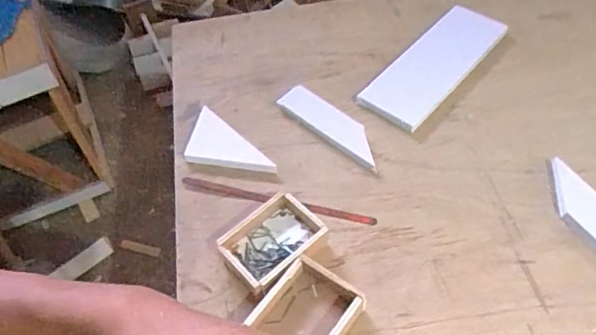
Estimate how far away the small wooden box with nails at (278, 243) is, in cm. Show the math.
Edges: (233, 271), (307, 208)
True size ≈ 13.8 cm
Size in pixels = √((307 - 233)² + (271 - 208)²) = 97 px
Focal length ≈ 500 px
Distance = focal length · true size / size in pixels = 500 · 13.8 / 97 = 71.1 cm
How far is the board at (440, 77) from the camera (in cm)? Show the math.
Edges: (480, 13), (382, 116)
True size ≈ 26.1 cm
Size in pixels = √((480 - 382)² + (116 - 13)²) = 142 px
Distance = focal length · true size / size in pixels = 500 · 26.1 / 142 = 91.9 cm
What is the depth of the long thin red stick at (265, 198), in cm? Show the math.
Edges: (182, 180), (376, 223)
True size ≈ 31.2 cm
Size in pixels = √((376 - 182)² + (223 - 180)²) = 199 px
Distance = focal length · true size / size in pixels = 500 · 31.2 / 199 = 78.4 cm
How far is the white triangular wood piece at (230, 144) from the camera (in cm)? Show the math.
Edges: (201, 109), (276, 172)
True size ≈ 16.2 cm
Size in pixels = √((276 - 201)² + (172 - 109)²) = 98 px
Distance = focal length · true size / size in pixels = 500 · 16.2 / 98 = 82.7 cm
